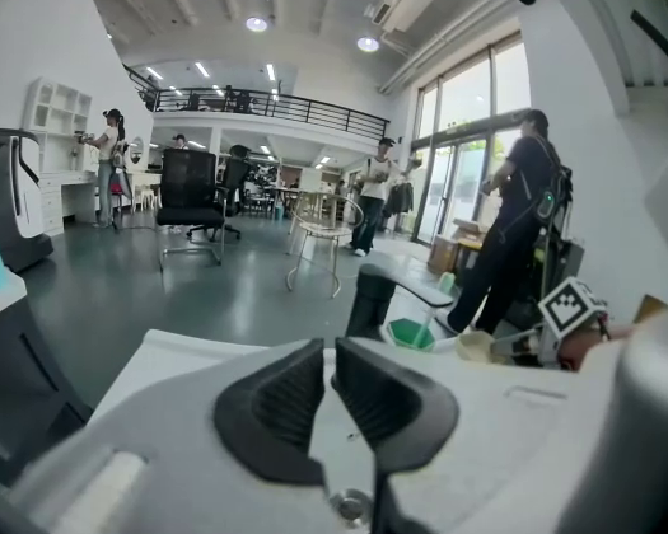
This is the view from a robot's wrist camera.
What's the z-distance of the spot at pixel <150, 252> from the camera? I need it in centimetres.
~135.4 centimetres

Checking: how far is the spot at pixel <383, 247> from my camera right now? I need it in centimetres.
~334.8 centimetres

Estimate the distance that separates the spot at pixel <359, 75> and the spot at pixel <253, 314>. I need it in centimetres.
~682.3 centimetres

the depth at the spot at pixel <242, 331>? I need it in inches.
~35.9 inches

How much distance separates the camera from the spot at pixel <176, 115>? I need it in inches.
~133.0 inches

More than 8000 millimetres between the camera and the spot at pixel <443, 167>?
No

